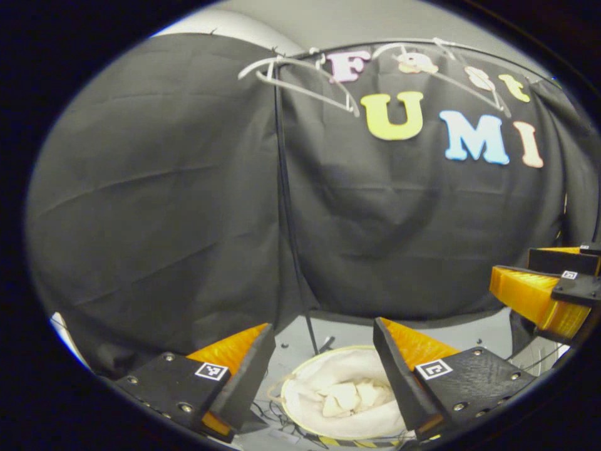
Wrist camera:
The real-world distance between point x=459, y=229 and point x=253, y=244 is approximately 91 centimeters.
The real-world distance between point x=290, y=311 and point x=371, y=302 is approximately 47 centimeters.
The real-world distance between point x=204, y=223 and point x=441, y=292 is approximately 110 centimeters.
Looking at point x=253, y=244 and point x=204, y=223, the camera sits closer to point x=204, y=223.
